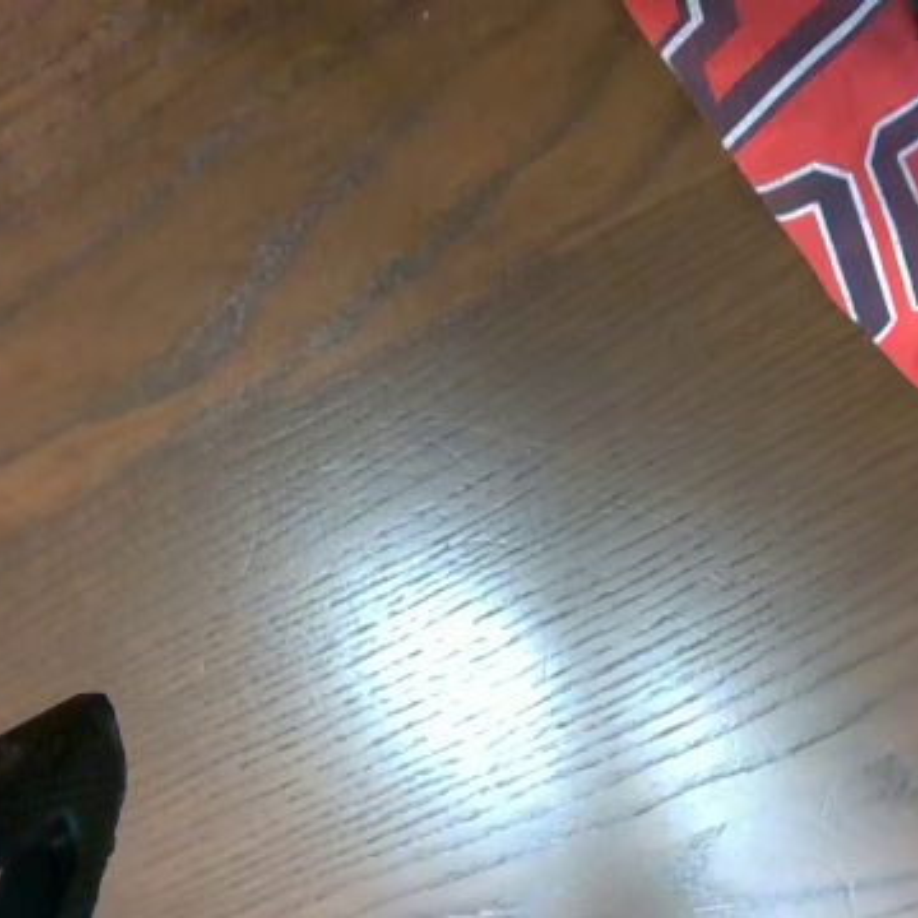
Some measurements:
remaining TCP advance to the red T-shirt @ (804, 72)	12.5 centimeters
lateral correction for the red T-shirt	Right
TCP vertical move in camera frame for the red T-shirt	Up
